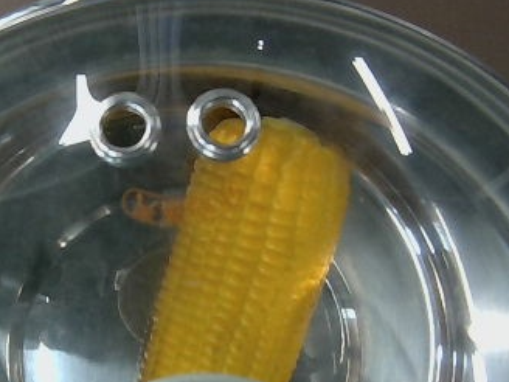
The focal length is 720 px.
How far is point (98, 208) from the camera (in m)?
0.261
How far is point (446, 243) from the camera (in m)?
0.231
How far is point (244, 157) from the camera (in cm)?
21.2
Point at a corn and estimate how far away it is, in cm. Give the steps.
Pixel: (263, 213)
Edge pixels: (176, 239), (323, 280)
Apparent span = √((323 − 176)² + (280 − 239)²) = 153 px
Real span ≈ 4.7 cm
Depth = focal length × real span ÷ apparent span = 720 × 4.7 ÷ 153 = 22.1 cm
